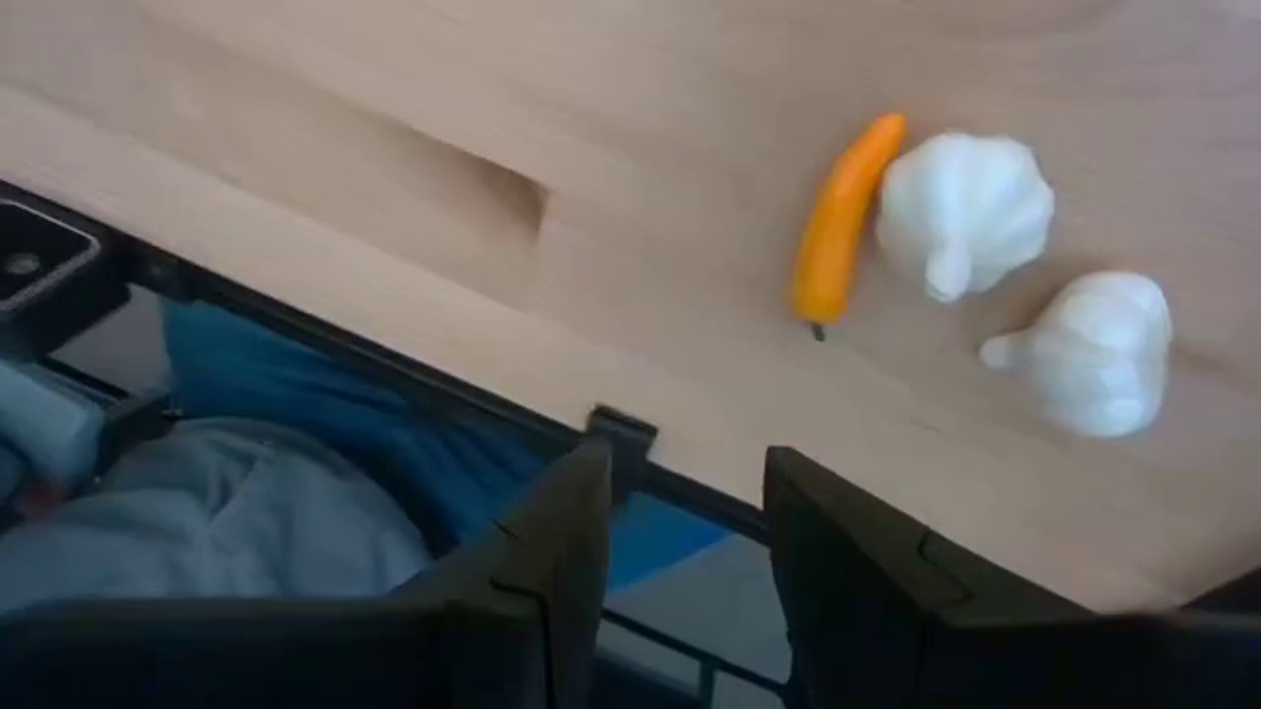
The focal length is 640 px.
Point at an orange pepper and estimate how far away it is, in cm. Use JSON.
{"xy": [834, 229], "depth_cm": 15.2}
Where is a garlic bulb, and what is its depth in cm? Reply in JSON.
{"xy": [966, 197], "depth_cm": 13.1}
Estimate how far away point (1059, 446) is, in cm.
18.6
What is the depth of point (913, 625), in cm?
6.1
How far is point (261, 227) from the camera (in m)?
0.219
